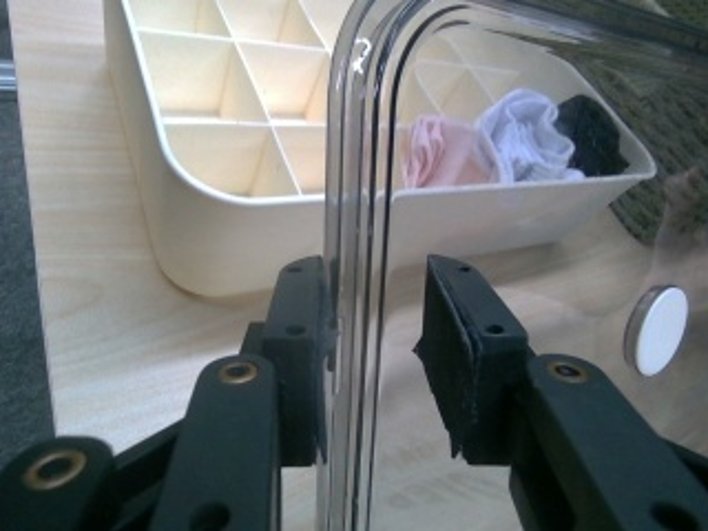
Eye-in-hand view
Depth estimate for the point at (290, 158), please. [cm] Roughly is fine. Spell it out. Twenty-five centimetres
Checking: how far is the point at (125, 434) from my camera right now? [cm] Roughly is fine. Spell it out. Seventeen centimetres
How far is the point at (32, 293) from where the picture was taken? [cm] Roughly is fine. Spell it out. Eighty centimetres
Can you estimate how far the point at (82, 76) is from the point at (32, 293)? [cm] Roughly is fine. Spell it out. Sixty-nine centimetres
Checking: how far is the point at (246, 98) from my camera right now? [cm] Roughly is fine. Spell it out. Twenty-four centimetres
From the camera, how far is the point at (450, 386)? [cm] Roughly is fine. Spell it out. Eight centimetres
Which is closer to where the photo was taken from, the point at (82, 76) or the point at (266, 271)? The point at (266, 271)
